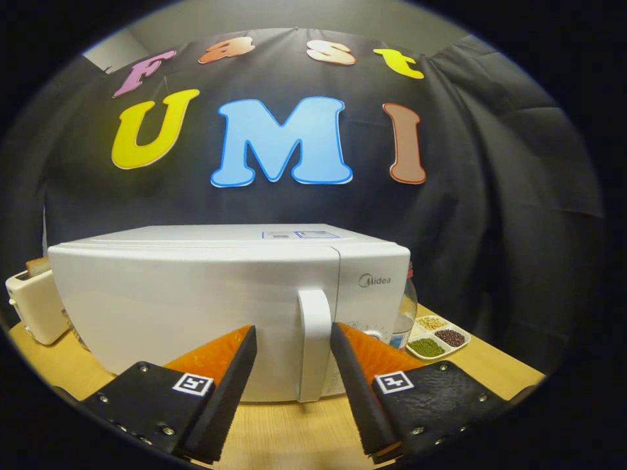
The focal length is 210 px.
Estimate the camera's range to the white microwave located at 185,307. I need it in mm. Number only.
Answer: 139
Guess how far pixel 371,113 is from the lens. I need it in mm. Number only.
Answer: 508
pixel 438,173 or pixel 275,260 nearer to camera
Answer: pixel 275,260
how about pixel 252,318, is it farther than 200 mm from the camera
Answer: nope
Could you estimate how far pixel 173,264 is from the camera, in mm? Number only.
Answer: 136
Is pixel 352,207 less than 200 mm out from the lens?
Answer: nope
